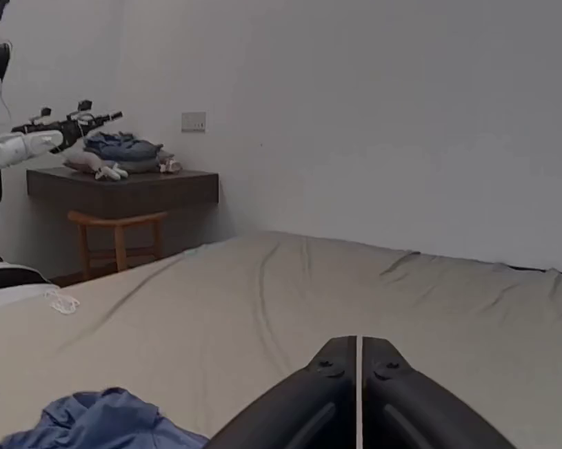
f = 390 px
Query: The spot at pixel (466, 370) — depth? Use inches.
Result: 25.3
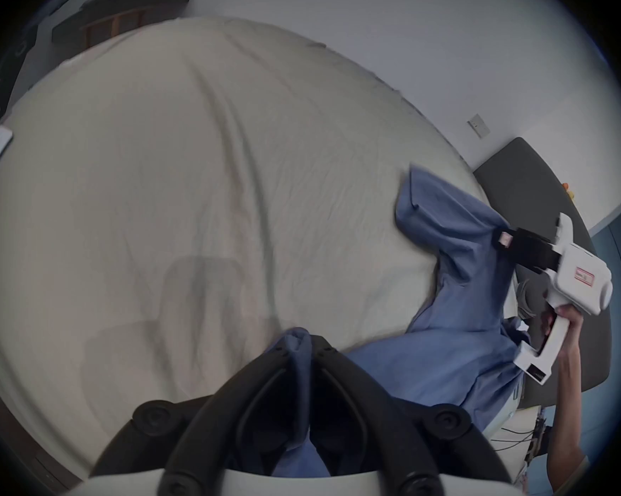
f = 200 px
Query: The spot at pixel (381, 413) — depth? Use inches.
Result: 1.8
